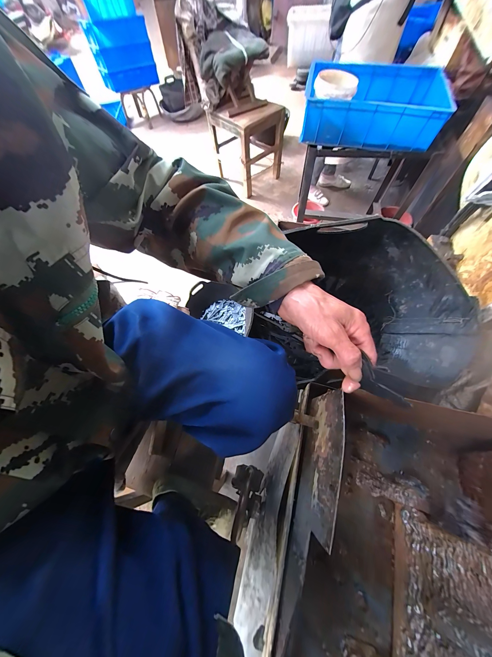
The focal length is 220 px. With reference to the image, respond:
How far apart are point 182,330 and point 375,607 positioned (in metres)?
0.467

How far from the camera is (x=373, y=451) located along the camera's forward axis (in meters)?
0.386

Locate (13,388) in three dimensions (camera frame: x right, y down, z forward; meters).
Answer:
(-0.178, 0.046, 0.170)

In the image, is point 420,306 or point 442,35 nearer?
point 420,306

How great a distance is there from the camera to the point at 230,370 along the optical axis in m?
0.222

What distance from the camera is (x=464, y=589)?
241 millimetres

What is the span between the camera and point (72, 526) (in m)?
0.223

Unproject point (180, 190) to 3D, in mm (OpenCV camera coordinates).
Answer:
(-79, -165, 266)

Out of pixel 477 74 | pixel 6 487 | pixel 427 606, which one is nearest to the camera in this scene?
pixel 6 487

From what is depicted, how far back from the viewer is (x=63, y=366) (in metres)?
0.246

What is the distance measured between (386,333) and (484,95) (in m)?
1.305

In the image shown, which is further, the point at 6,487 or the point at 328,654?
the point at 328,654

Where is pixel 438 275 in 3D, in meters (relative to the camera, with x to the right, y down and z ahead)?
(0.367, -0.100, 0.421)

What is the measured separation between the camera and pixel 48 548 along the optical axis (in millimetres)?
203

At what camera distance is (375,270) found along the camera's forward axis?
1.720 ft

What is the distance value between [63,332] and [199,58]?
2.215 meters

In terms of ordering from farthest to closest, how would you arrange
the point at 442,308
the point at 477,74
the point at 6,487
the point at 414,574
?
the point at 477,74, the point at 442,308, the point at 414,574, the point at 6,487

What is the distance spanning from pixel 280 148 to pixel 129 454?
7.780 feet

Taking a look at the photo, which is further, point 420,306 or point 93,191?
point 420,306

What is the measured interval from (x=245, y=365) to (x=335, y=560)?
1.135 ft

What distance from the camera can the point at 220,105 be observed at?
1723mm

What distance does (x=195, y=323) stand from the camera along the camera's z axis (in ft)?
0.919

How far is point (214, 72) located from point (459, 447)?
7.417 feet
